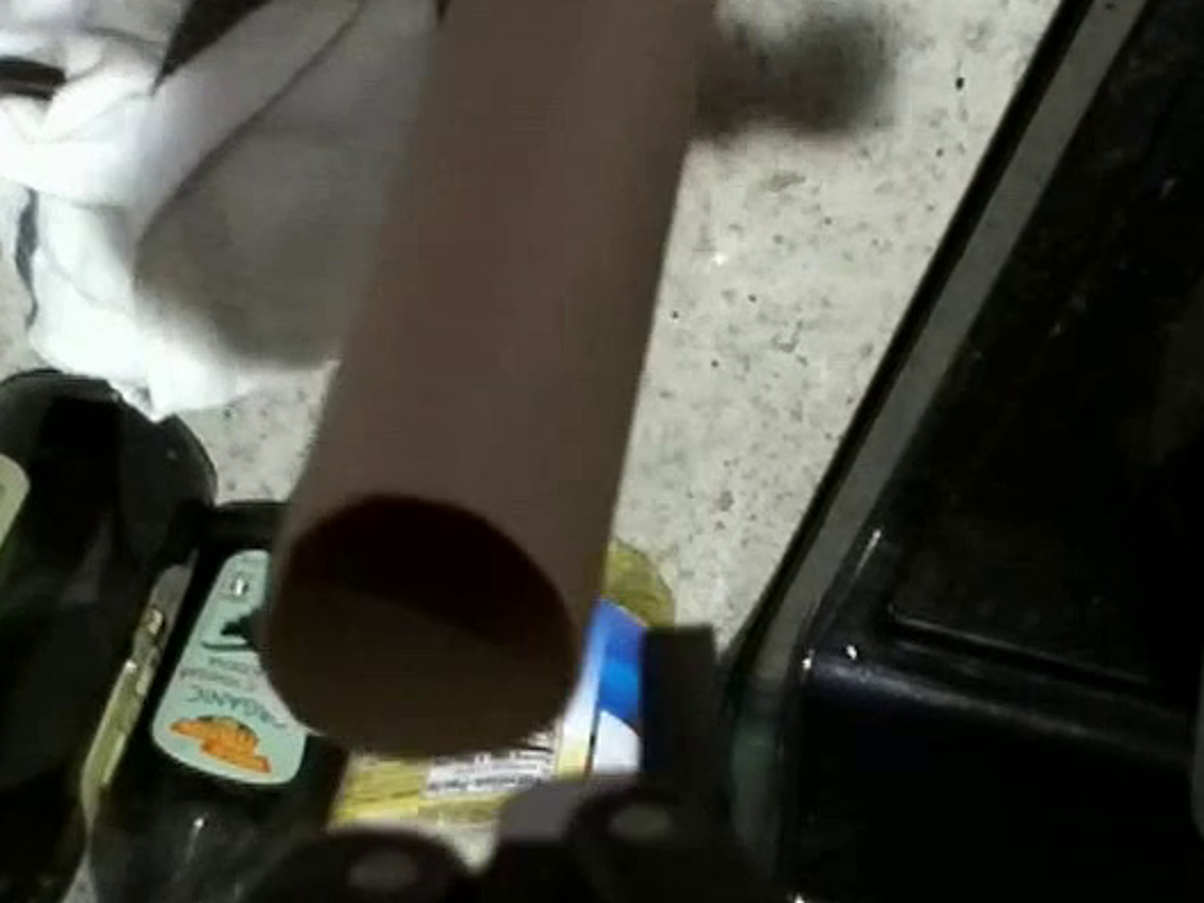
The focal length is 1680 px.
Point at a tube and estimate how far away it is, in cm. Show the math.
Position in the image: (547, 195)
Endpoints: (396, 193), (664, 254)
Span in the image = √((664 − 396)² + (254 − 193)²) = 275 px
Physical span ≈ 3.7 cm
Distance = focal length × physical span ÷ span in the image = 1680 × 3.7 ÷ 275 = 22.6 cm
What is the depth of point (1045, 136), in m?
0.418
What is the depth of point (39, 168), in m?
0.429
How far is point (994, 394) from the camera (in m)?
0.467
